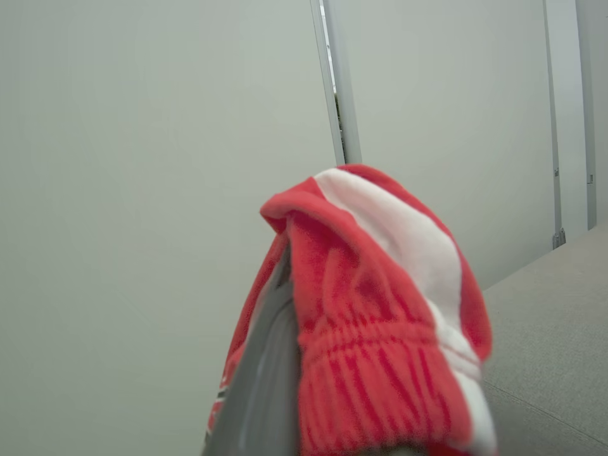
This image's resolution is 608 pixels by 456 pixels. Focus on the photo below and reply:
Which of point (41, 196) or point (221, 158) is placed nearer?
point (41, 196)

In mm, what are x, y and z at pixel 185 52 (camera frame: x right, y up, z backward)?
(-216, 321, -561)

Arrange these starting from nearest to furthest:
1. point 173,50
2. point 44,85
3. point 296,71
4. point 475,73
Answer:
point 44,85 < point 173,50 < point 296,71 < point 475,73

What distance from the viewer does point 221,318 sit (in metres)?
0.646

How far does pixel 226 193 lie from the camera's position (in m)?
0.626

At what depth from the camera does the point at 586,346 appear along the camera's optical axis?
41.6 cm

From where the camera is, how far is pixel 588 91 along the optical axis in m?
0.959

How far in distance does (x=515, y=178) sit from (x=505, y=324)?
2.664 ft

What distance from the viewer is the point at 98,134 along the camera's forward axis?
20.28 inches

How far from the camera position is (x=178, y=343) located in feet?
2.001

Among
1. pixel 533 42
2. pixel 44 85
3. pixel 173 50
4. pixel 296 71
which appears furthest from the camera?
pixel 533 42

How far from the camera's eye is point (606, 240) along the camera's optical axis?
0.732 m

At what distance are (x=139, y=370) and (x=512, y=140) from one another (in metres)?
1.297

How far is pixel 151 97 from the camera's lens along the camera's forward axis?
545 mm

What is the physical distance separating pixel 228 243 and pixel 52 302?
0.296 m

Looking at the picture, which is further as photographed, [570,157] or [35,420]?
[570,157]

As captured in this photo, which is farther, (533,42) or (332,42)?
(533,42)

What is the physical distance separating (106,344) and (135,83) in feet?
1.496

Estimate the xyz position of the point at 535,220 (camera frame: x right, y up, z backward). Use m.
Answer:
(0.950, 0.032, -1.206)

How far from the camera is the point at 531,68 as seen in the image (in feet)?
3.513

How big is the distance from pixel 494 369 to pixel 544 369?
0.064 meters

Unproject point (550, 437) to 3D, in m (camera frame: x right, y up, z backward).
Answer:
(0.299, -0.257, -0.353)

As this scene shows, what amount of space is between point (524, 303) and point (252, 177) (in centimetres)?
58.3
